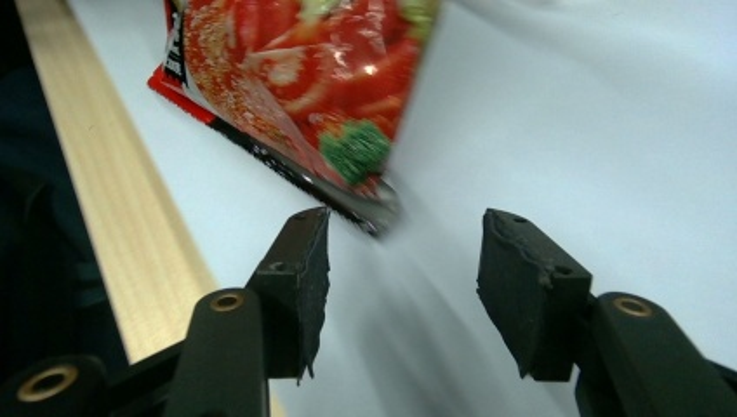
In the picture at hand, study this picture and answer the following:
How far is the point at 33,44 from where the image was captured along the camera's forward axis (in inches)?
9.91

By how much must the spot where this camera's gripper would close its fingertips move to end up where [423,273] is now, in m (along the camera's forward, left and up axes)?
(0.022, -0.011, -0.017)

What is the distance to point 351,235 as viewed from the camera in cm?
14.0

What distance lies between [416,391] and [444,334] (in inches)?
0.78

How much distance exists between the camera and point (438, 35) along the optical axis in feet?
0.692

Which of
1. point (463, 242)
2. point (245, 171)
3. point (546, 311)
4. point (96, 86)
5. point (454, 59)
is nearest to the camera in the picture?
point (546, 311)

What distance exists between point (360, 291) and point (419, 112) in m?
0.091

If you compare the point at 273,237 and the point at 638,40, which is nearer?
the point at 273,237

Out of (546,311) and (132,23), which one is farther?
(132,23)

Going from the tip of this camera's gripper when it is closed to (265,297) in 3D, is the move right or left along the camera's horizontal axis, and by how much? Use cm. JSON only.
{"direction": "left", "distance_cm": 2.8}

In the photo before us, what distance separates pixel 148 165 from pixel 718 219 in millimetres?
243

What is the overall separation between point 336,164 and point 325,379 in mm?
68

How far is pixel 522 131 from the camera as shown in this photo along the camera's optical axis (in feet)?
0.552

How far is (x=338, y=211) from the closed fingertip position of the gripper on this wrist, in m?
0.035

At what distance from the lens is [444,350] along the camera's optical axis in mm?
120

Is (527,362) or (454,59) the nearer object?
(527,362)

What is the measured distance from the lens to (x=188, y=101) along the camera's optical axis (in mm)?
186

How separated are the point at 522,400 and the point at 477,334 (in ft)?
0.072

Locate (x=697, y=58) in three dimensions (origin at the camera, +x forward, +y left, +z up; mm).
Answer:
(189, -166, 76)

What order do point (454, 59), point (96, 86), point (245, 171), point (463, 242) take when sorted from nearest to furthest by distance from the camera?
point (463, 242) → point (245, 171) → point (454, 59) → point (96, 86)

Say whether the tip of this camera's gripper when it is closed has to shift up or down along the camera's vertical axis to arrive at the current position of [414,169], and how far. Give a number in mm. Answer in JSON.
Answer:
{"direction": "up", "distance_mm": 23}

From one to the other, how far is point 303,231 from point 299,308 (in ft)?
0.069

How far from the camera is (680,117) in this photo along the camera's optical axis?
16.7cm

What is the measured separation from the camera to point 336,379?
0.385 feet

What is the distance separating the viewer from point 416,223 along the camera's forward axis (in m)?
0.146

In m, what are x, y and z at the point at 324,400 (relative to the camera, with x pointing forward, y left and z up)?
(0.114, 0.013, -0.058)

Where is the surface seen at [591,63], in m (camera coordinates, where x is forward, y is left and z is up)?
(0.191, -0.114, 0.074)
